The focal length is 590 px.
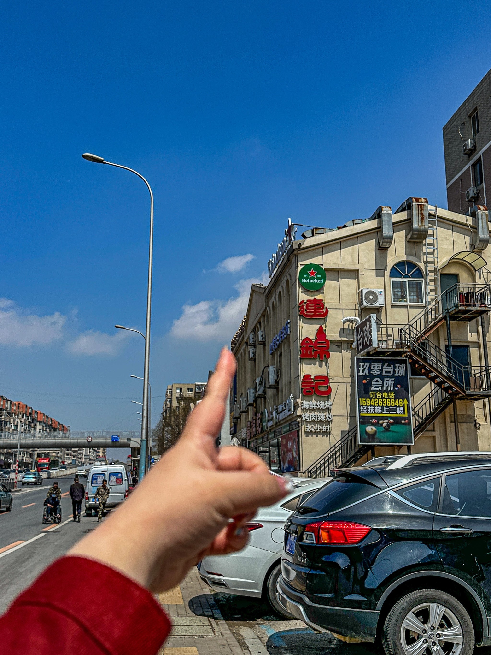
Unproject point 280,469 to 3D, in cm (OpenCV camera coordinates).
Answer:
(171, 697, 2891)

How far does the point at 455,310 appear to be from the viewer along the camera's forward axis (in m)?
25.6

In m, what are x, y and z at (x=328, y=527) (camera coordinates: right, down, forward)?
(0.83, 2.01, 5.92)

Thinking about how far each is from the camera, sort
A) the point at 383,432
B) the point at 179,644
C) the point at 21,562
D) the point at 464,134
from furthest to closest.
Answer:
the point at 464,134 → the point at 383,432 → the point at 21,562 → the point at 179,644

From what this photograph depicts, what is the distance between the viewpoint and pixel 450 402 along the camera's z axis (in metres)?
25.4

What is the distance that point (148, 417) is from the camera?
24.5 meters

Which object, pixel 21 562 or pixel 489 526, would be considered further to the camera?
pixel 21 562

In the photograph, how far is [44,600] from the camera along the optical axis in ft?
2.85

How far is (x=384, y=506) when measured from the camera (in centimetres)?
592

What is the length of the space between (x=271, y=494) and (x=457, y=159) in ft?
168

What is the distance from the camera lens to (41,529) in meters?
20.1

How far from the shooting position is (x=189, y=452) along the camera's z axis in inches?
42.9

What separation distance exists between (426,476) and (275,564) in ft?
9.63

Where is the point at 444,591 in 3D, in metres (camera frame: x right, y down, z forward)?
(1.89, 2.51, 5.61)

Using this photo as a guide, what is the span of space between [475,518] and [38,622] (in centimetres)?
579

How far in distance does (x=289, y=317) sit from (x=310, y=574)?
23272mm

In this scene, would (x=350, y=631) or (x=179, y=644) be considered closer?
(x=350, y=631)

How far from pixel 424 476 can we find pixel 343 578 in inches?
52.9

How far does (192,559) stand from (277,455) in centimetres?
2999

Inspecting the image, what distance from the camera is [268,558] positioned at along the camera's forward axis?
26.2 feet

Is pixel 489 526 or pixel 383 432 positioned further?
pixel 383 432

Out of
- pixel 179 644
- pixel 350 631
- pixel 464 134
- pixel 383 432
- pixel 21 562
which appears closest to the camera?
pixel 350 631

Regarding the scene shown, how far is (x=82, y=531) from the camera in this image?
19844mm
